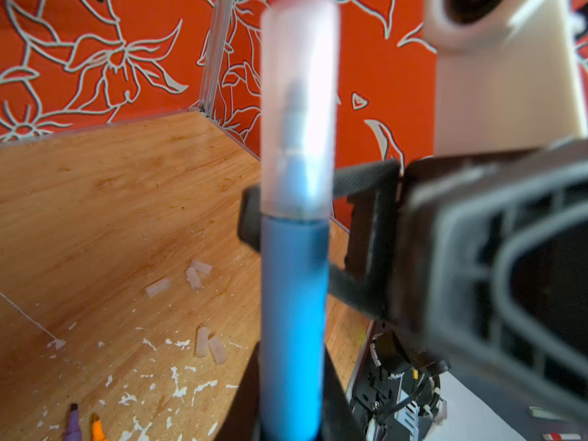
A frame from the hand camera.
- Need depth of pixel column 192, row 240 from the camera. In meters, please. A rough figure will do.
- Approx. 0.46 m
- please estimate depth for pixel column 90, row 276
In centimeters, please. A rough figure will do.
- Approx. 36 cm
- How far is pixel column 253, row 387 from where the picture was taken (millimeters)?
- Approx. 76 mm
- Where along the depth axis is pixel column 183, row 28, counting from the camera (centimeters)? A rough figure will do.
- Approx. 60 cm
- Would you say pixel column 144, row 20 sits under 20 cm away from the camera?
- No
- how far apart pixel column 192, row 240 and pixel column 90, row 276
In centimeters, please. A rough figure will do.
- Approx. 16 cm
